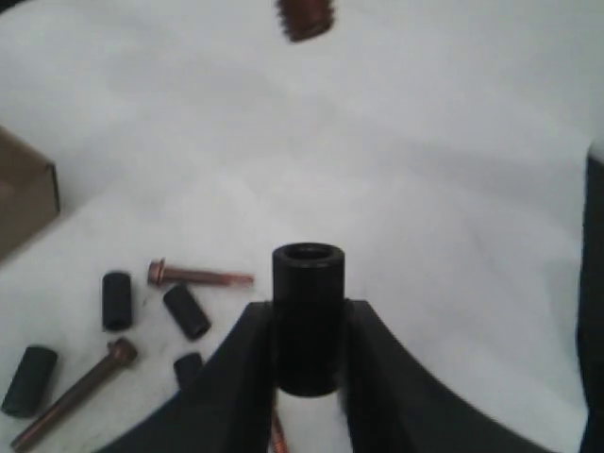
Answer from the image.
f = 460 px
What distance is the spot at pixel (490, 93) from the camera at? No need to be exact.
61 centimeters

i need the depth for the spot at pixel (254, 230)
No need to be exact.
44 centimeters

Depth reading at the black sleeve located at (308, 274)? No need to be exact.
10 centimeters

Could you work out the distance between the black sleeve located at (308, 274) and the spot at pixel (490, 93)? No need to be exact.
59 centimeters

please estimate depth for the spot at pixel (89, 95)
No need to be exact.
49 centimeters

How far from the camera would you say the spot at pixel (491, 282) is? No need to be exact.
48 centimeters

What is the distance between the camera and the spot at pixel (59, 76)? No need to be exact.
50 centimeters

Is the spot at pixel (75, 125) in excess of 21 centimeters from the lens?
Yes

